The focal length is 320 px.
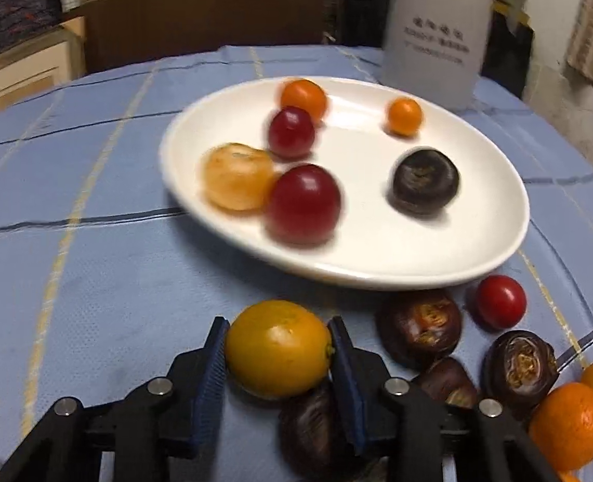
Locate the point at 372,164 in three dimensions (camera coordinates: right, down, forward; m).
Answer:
(0.058, -0.059, 0.235)

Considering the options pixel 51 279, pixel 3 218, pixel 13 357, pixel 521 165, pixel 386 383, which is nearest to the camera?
pixel 386 383

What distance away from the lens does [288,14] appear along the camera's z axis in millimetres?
890

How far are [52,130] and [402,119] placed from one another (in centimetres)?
37.8

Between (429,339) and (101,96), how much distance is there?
450 mm

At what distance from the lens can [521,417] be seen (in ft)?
0.358

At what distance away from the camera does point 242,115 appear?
0.843 feet

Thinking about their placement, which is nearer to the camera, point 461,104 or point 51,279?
point 51,279

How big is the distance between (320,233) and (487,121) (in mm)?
359

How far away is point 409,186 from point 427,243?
3.6 cm

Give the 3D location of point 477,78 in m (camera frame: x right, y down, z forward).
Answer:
(0.248, -0.219, 0.343)

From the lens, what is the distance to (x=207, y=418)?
0.075 metres

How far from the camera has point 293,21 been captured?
0.911 m

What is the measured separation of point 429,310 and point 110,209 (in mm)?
203

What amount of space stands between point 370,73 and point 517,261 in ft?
1.173

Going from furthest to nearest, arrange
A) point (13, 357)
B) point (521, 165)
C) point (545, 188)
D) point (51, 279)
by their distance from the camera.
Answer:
point (521, 165)
point (545, 188)
point (51, 279)
point (13, 357)

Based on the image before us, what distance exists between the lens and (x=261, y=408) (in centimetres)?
11.8

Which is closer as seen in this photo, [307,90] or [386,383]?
[386,383]

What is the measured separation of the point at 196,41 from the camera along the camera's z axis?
870mm

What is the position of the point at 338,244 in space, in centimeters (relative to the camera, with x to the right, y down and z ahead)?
(2.3, 0.2, 17.1)

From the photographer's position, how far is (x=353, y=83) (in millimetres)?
293

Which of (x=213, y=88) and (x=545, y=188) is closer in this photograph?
(x=545, y=188)

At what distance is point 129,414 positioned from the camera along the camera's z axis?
62 mm
